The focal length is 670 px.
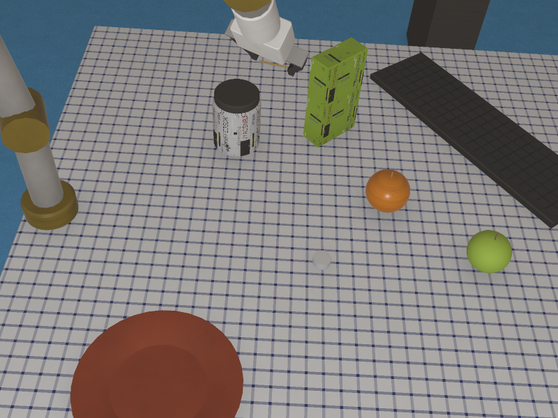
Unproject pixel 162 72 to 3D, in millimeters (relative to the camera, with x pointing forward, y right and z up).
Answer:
(1236, -215, 252)

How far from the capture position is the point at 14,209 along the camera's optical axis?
6.666 ft

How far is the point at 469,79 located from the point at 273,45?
60.3cm

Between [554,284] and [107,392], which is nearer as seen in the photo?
[107,392]

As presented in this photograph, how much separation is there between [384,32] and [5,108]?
2.163 meters

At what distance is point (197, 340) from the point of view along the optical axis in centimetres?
86.3

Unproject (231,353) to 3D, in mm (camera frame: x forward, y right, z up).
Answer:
(847, -61, -184)

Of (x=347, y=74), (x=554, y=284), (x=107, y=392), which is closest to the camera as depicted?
(x=107, y=392)

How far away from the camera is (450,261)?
981 mm

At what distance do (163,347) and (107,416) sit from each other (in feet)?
0.363

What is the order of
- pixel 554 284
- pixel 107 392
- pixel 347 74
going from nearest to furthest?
1. pixel 107 392
2. pixel 554 284
3. pixel 347 74

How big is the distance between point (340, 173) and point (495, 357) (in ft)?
1.238

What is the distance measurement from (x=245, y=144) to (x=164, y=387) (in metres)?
0.421

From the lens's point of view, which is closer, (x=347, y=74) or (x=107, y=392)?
(x=107, y=392)

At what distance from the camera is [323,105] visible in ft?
3.462

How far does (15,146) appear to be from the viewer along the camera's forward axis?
853 mm

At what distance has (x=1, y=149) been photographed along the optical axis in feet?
7.203

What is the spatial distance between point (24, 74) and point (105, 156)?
1570 millimetres

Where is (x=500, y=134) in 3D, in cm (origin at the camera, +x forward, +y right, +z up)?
(114.5, 38.0, 12.7)

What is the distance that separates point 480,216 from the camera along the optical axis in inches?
41.05

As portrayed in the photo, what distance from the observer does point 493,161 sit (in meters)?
1.101

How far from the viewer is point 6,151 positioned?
219.0 cm

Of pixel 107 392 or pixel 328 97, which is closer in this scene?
pixel 107 392
